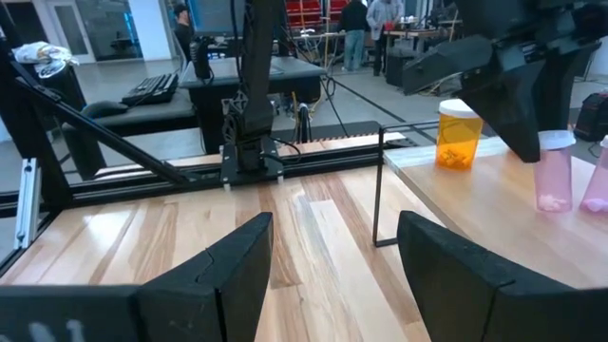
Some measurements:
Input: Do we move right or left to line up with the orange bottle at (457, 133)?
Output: right
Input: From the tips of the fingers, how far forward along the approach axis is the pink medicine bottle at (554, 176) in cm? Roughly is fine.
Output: 12 centimetres
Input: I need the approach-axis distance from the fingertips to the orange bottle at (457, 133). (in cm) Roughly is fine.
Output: 21 centimetres
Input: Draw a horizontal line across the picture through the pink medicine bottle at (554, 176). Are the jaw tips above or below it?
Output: below
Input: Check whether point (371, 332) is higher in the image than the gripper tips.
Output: no
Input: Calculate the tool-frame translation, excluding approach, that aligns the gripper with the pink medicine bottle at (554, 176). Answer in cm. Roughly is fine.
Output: 18 centimetres right, then 3 centimetres down
